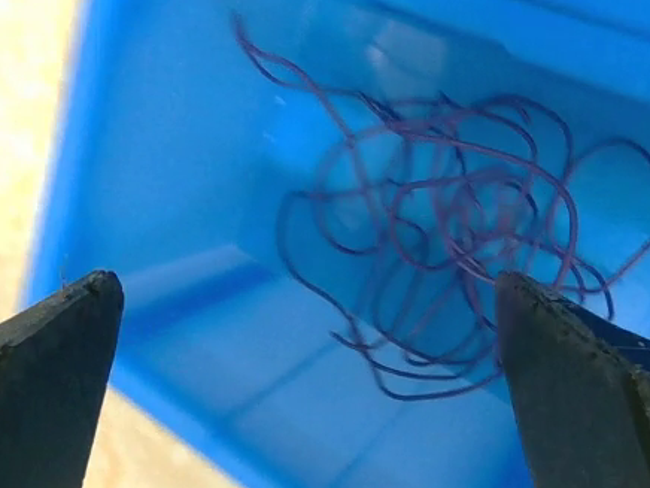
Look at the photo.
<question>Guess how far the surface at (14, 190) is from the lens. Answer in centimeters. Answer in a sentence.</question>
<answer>The estimated depth of the surface at (14, 190) from the camera is 39.3 centimeters.</answer>
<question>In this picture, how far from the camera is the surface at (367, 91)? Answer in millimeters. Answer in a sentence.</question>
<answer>Relative to the camera, the surface at (367, 91) sits at a depth of 268 millimeters.</answer>
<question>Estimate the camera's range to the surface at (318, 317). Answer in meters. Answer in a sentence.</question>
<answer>Relative to the camera, the surface at (318, 317) sits at a depth of 0.280 meters.</answer>
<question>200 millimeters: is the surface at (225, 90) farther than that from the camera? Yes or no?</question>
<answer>yes</answer>
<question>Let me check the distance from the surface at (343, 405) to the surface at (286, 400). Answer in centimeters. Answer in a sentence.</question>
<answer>Taking depth into account, the surface at (343, 405) and the surface at (286, 400) are 2.1 centimeters apart.</answer>
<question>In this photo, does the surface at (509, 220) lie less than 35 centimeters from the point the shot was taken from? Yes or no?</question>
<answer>yes</answer>
